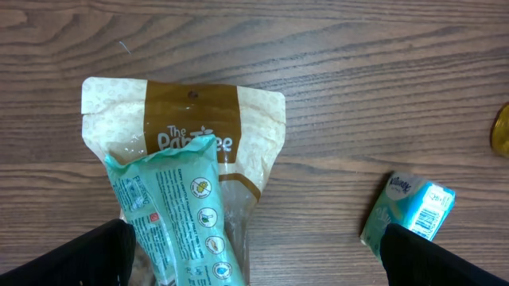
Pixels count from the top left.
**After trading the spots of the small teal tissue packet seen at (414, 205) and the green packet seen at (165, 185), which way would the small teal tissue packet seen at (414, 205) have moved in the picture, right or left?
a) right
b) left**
b

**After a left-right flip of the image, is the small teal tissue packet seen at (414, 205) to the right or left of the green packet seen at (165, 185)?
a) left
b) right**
a

